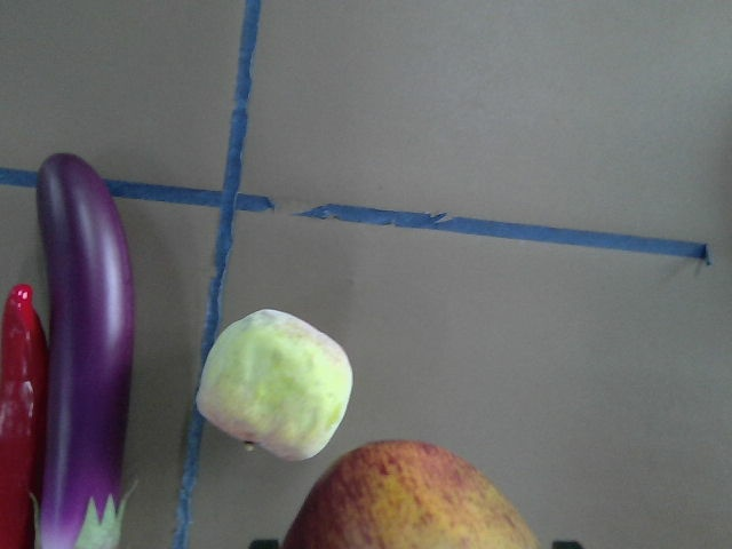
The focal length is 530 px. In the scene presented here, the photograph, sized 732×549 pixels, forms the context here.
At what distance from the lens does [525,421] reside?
32.6 centimetres

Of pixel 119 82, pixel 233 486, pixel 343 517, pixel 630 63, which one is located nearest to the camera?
pixel 343 517

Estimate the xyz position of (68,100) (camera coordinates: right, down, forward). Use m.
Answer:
(-0.186, -0.107, 0.328)

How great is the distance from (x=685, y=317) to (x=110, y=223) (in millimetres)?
354

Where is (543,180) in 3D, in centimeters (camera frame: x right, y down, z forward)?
(11.4, -6.0, 34.3)

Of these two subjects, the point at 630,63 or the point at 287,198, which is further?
the point at 630,63

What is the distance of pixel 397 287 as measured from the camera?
1.081ft

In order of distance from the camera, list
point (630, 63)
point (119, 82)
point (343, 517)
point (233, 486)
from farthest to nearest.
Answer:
point (630, 63) → point (119, 82) → point (233, 486) → point (343, 517)

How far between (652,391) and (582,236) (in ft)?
0.35

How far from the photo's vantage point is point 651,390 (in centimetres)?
33.2

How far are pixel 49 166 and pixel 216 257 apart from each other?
10.3 cm

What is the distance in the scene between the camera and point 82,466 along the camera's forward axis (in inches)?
10.73

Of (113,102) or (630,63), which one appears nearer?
(113,102)

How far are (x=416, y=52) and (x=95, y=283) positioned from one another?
0.24 m

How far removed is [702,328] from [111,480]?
364mm

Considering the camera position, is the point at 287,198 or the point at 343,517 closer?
the point at 343,517

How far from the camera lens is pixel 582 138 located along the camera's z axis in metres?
0.35

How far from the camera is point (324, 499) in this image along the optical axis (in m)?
0.18

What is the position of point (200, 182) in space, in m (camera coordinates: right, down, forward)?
(-0.103, -0.056, 0.328)

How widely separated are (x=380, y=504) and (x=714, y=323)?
0.917 ft

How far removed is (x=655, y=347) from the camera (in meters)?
0.34

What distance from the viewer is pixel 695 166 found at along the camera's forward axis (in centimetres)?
35.0

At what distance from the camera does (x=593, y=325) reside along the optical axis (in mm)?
335
